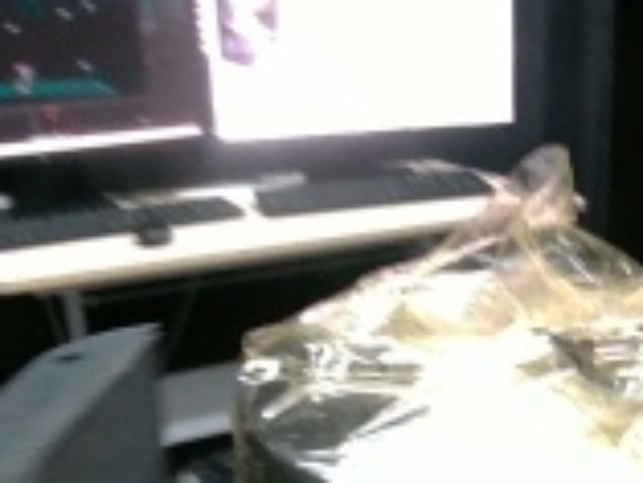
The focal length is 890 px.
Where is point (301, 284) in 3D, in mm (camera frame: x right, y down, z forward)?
(-41, 97, 1961)

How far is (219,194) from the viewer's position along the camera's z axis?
6.643 ft

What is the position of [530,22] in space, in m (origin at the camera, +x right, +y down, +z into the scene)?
(0.548, -0.567, 2.345)

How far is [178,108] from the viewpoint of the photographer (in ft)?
6.72

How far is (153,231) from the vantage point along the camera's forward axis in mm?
1711

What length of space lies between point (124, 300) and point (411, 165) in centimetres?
74.4

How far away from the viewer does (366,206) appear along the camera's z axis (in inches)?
72.43

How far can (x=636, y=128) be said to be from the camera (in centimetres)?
149.9

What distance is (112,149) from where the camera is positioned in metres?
1.99

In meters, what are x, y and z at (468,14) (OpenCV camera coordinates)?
(0.341, -0.515, 2.070)

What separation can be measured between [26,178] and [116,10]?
0.41 metres

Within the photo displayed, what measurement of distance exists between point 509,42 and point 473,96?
0.483ft

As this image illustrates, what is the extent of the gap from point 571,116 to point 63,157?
1.32 metres

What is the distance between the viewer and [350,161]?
7.343 ft

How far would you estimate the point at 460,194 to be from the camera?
74.19 inches

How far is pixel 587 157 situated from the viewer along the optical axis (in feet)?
8.06

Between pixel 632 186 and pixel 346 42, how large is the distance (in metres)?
0.81
